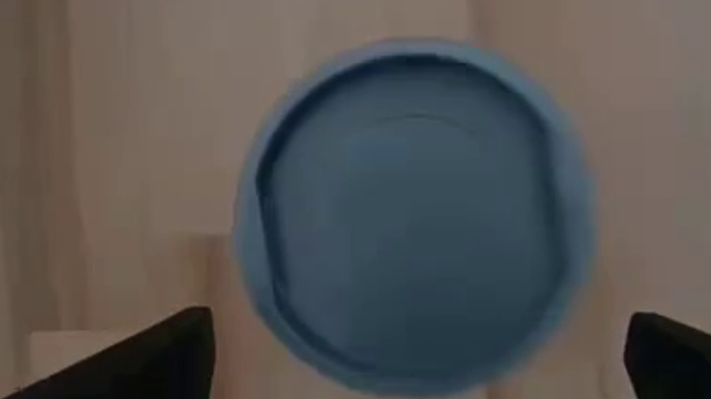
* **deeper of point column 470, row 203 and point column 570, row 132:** point column 570, row 132
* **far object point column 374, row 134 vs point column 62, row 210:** point column 62, row 210
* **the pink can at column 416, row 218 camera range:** 109 mm
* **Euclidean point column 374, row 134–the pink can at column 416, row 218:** 17 mm
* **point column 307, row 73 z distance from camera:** 169 mm
